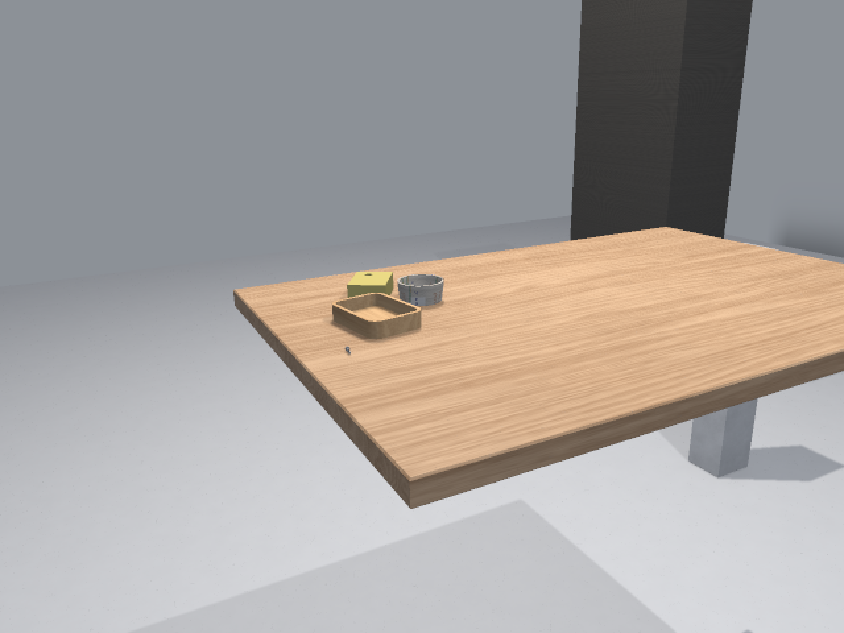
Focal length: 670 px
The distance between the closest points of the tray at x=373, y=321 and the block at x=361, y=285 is 0.023 m.
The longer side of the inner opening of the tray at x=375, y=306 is 0.104 m.
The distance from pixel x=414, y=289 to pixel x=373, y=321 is 0.141 m.
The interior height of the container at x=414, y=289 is 0.027 m.
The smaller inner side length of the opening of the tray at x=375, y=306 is 0.073 m.
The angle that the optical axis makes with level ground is 18 deg.
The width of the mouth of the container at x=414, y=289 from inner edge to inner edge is 0.064 m.
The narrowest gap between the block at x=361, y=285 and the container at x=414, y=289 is 0.015 m.
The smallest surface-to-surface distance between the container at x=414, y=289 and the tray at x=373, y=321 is 0.034 m.
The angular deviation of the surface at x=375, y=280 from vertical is 88 deg.
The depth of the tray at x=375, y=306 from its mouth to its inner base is 0.019 m.
